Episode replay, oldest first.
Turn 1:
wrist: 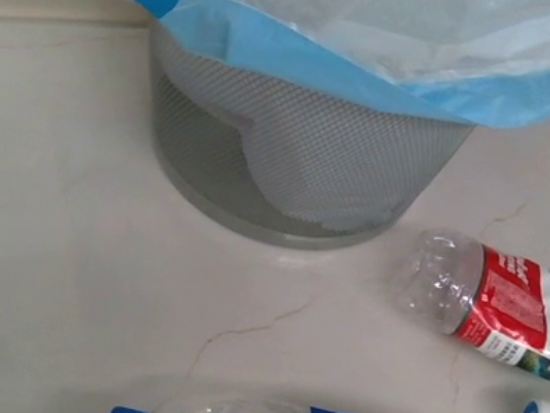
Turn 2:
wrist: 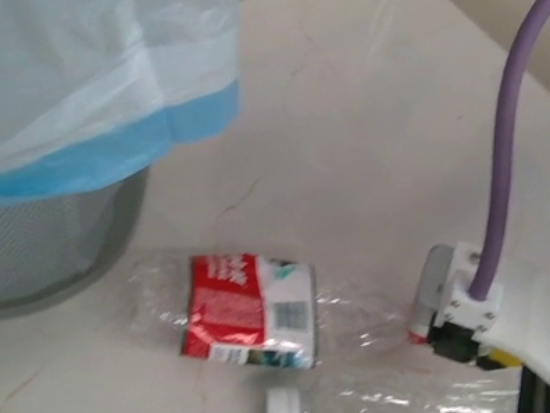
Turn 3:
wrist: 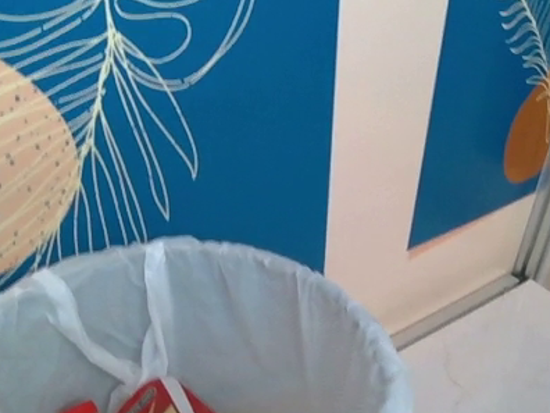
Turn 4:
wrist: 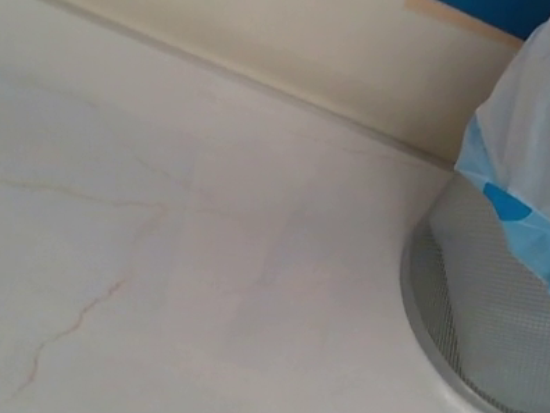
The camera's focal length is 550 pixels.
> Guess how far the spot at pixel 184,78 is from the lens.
It's 48.6 cm away.
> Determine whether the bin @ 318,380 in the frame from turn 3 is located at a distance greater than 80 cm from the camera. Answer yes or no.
no
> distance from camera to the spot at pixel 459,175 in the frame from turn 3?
Roughly 62.7 cm.
